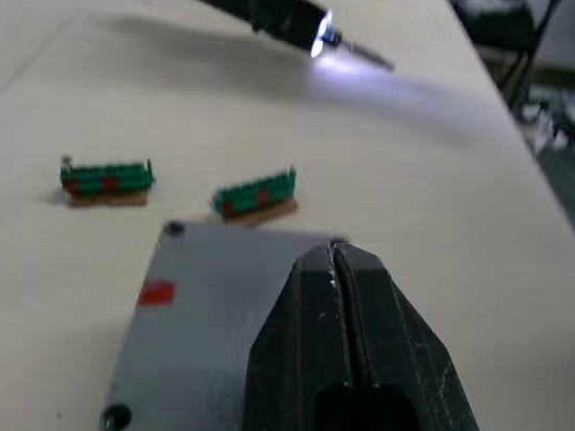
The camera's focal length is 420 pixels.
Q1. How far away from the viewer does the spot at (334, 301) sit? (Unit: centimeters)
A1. about 6.9 centimeters

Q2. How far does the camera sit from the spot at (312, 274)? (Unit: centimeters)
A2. about 7.5 centimeters

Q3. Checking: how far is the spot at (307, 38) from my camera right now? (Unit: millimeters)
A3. about 338 millimeters

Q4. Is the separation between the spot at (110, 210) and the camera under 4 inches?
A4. no

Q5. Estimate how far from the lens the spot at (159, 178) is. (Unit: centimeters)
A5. about 24.2 centimeters

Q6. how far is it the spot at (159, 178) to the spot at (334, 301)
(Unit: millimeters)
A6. about 195 millimeters

